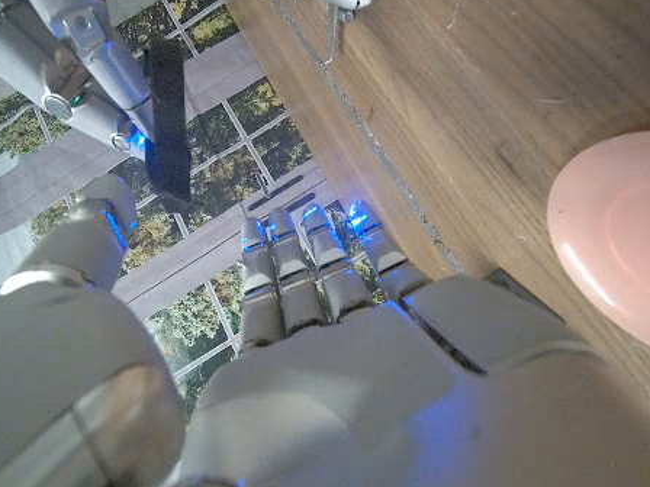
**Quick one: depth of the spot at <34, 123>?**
Its depth is about 725 millimeters.

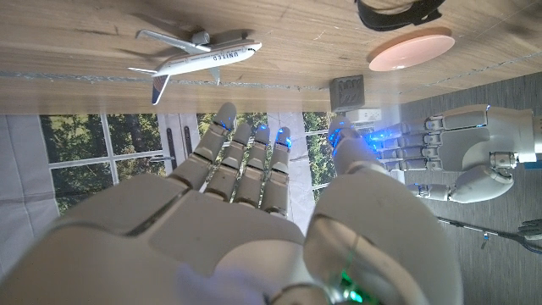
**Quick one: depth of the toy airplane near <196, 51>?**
Its depth is about 194 millimeters.

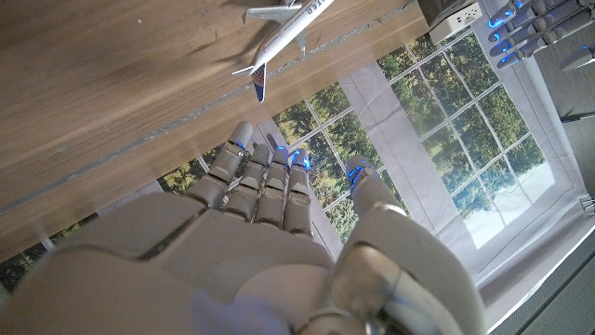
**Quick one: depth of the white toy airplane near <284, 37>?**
Its depth is about 204 millimeters.

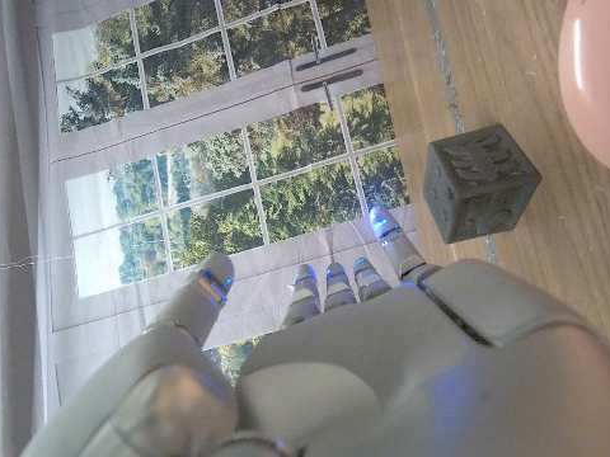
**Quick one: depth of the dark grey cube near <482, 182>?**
Its depth is about 179 millimeters.

